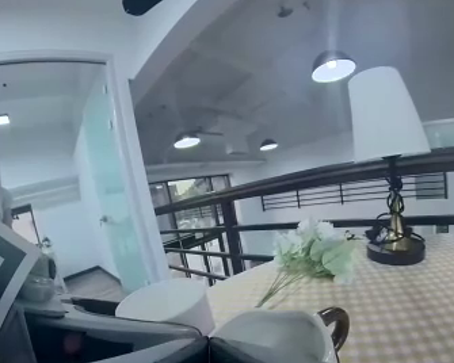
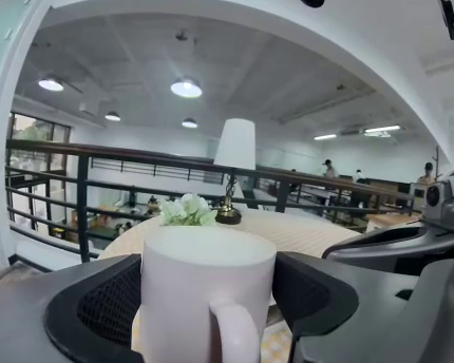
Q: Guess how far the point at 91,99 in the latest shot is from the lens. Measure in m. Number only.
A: 2.8
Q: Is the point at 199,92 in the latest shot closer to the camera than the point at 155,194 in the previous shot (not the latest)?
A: yes
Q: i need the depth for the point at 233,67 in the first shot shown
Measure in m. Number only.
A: 3.4
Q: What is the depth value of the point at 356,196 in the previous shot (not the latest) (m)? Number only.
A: 4.7
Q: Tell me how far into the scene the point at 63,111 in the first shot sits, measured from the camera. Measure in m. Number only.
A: 2.9
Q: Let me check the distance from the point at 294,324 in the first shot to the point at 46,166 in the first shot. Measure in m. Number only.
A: 4.4
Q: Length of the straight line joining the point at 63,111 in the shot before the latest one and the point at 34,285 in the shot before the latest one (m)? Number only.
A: 4.0
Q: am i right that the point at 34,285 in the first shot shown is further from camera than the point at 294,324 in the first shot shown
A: no
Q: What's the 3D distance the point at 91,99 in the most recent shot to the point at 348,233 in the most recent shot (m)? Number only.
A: 4.9
